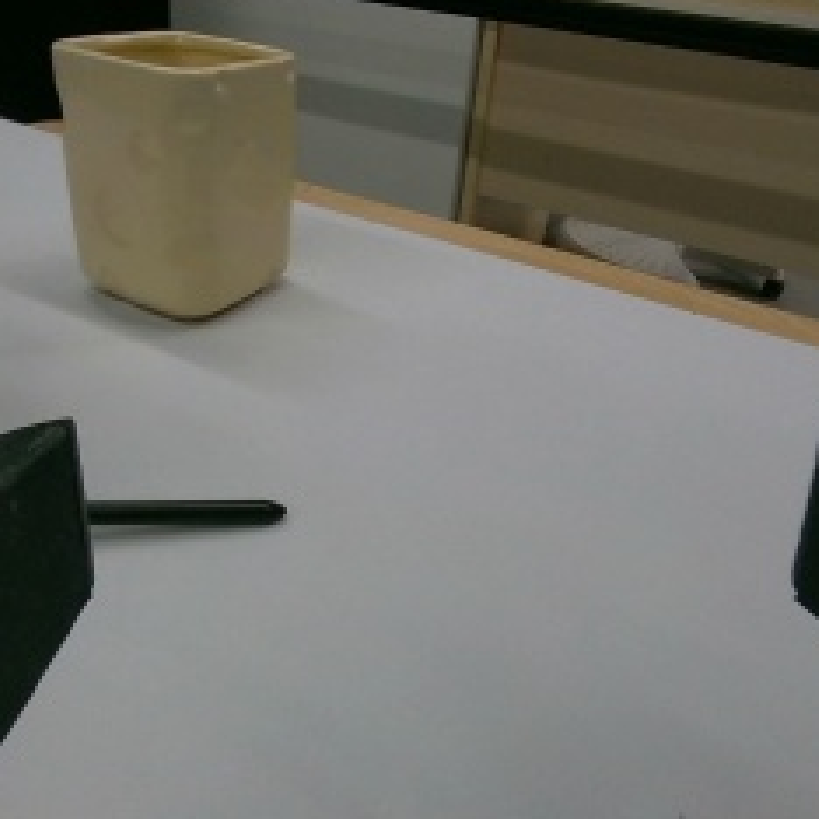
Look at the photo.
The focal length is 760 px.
[INFO] grip width for the cream square cup at column 180, row 99: 0.10 metres
